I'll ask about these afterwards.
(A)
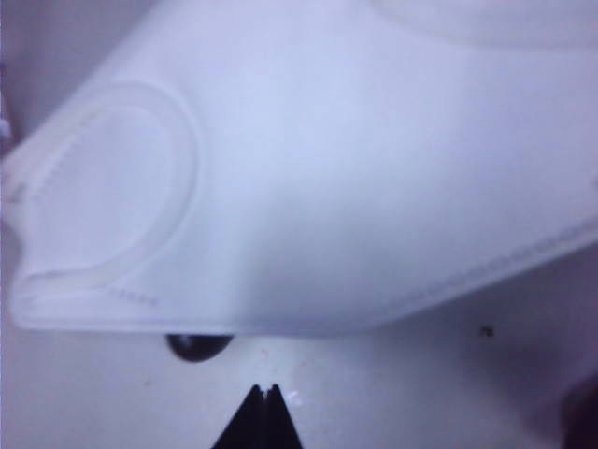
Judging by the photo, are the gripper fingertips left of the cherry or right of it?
right

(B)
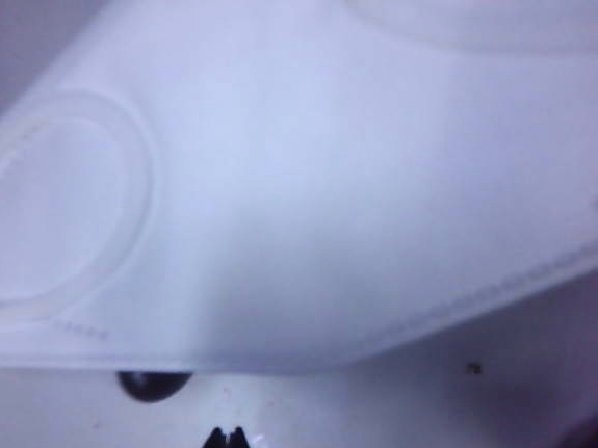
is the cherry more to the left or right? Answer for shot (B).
left

